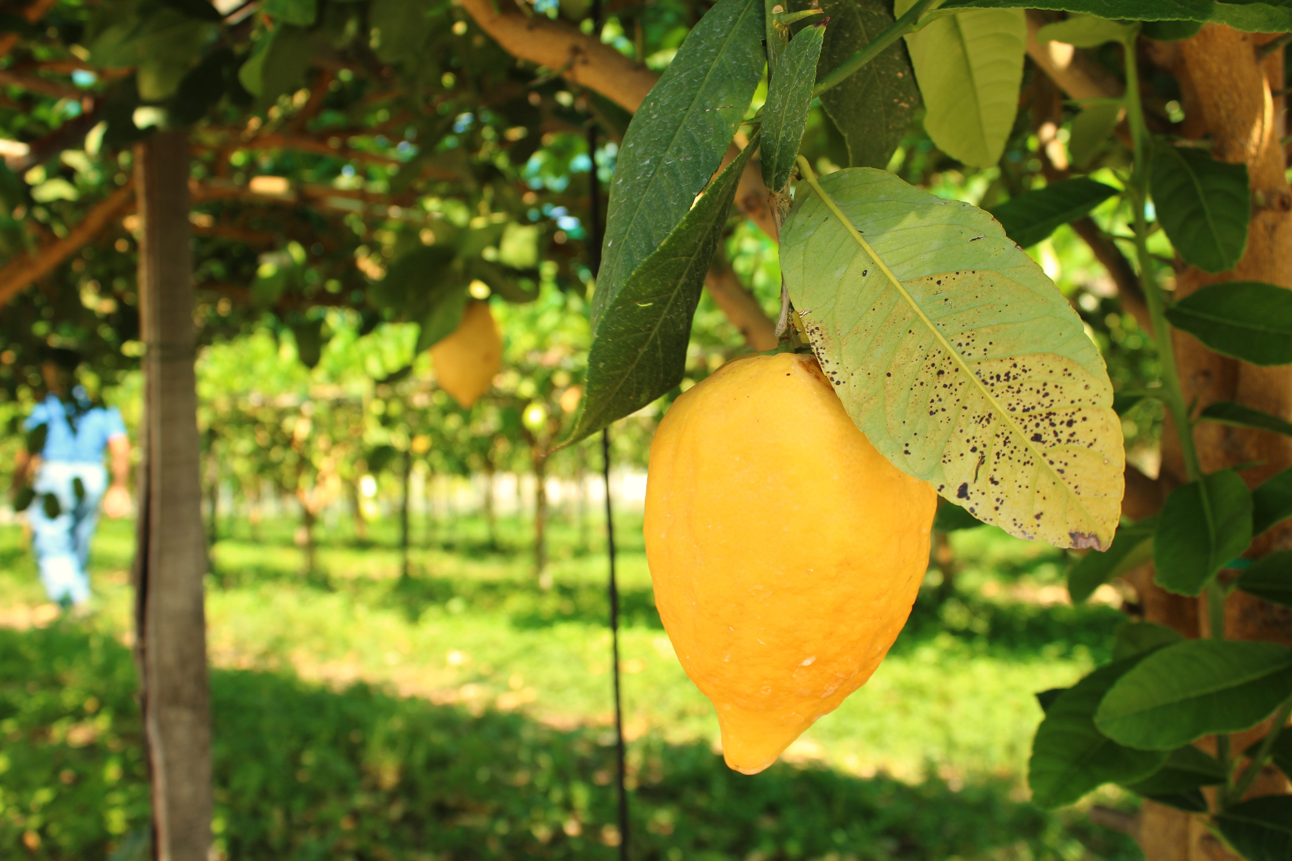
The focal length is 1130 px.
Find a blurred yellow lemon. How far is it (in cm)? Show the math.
Location: (469, 355)
Opposite edges: (456, 400), (483, 302)
Size in pixels = sqrt((483 - 456)**2 + (400 - 302)**2) = 102 px
Real size ~ 8.3 cm
Depth = focal length * real size / size in pixels = 1130 * 8.3 / 102 = 92.0 cm
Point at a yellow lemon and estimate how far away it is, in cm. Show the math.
Location: (778, 547)
Opposite edges: (766, 358), (774, 760)
Size in pixels = sqrt((774 - 766)**2 + (760 - 358)**2) = 402 px
Real size ~ 12.6 cm
Depth = focal length * real size / size in pixels = 1130 * 12.6 / 402 = 35.4 cm
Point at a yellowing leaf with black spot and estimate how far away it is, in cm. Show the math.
Location: (956, 354)
Opposite edges: (806, 183), (1111, 540)
Size in pixels = sqrt((1111 - 806)**2 + (540 - 183)**2) = 470 px
Real size ~ 13.3 cm
Depth = focal length * real size / size in pixels = 1130 * 13.3 / 470 = 32.0 cm
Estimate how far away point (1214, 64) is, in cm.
53.7
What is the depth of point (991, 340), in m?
0.319
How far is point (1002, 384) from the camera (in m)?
0.318
